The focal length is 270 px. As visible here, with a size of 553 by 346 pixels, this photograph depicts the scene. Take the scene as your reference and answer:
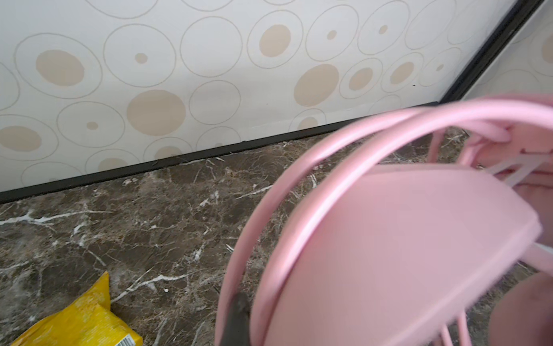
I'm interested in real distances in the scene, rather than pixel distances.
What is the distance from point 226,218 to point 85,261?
238mm

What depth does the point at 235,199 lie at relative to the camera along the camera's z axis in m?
0.519

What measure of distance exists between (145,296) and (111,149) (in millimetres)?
271

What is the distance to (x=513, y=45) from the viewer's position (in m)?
0.633

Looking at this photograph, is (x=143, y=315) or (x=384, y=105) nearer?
(x=143, y=315)

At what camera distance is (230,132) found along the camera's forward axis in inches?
23.35

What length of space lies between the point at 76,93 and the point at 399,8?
576 mm

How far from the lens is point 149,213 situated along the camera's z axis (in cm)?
48.0

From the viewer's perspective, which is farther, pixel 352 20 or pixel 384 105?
pixel 384 105

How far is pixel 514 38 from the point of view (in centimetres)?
62.7

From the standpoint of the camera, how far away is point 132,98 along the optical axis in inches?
17.31

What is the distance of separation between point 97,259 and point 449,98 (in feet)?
2.976

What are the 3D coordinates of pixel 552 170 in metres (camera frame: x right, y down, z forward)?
(0.090, -0.001, 0.096)

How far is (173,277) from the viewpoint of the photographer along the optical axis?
432mm

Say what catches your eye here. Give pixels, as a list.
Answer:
- double-wire headband (478, 114)

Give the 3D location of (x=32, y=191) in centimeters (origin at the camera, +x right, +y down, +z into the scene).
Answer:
(-46.7, 3.2, 47.8)

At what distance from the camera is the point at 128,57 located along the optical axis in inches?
15.05
